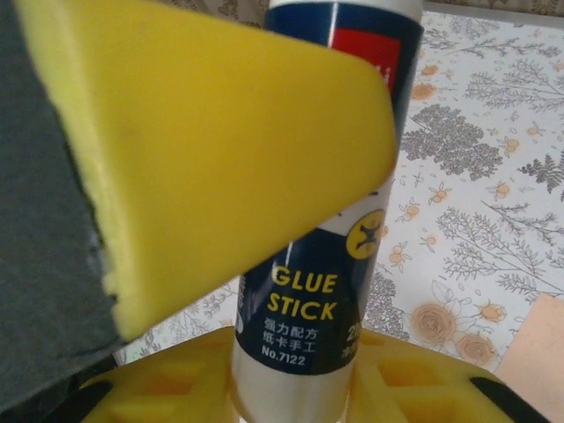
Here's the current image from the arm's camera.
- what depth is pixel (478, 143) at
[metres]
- 0.405 metres
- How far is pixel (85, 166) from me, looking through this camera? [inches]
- 1.3 inches
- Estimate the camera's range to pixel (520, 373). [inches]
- 11.5 inches
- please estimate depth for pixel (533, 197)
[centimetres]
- 35.2 centimetres
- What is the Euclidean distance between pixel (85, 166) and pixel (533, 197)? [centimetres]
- 42.3 centimetres
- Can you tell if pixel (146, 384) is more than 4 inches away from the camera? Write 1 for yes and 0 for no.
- 0
